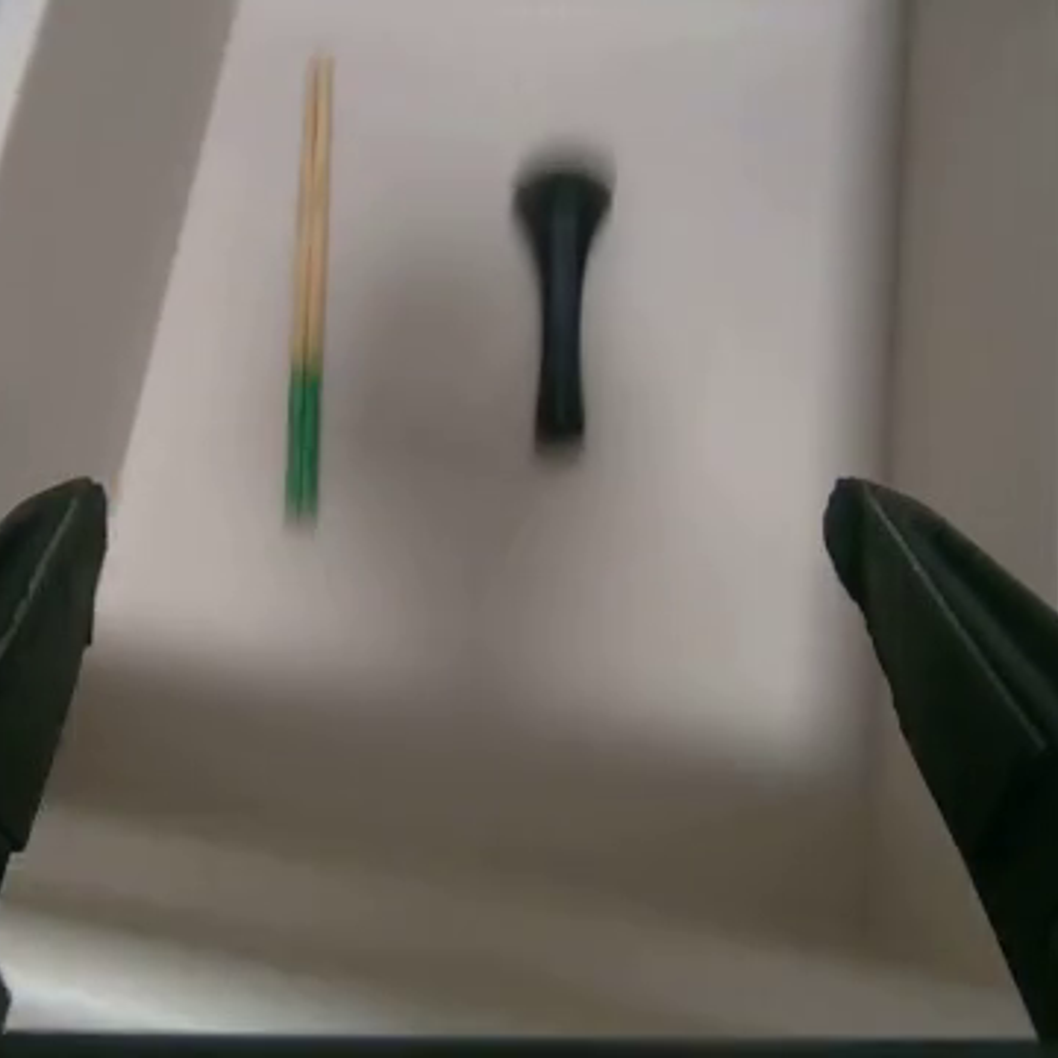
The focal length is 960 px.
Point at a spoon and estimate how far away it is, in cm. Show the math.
Pixel: (559, 295)
Edges: (562, 160), (562, 445)
Apparent span = 445 - 160 = 285 px
Actual span ≈ 13.8 cm
Depth = focal length · actual span / apparent span = 960 · 13.8 / 285 = 46.5 cm
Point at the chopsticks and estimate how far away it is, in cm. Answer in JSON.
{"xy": [310, 295], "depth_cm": 46.3}
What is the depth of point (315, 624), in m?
0.425
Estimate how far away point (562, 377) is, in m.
0.438
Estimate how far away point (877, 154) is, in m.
0.420
